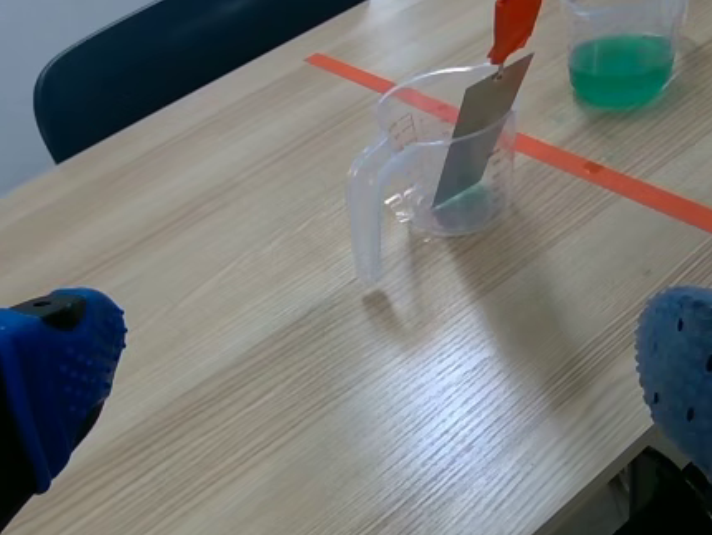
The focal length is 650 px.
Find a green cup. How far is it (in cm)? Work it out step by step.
Location: (623, 47)
Opposite edges: (570, 26), (679, 26)
Apparent size = 679 - 570 = 109 px
True size ~ 7.6 cm
Depth = focal length * true size / apparent size = 650 * 7.6 / 109 = 45.3 cm
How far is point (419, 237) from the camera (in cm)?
45.4
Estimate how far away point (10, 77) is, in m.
1.462
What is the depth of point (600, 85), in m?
0.496
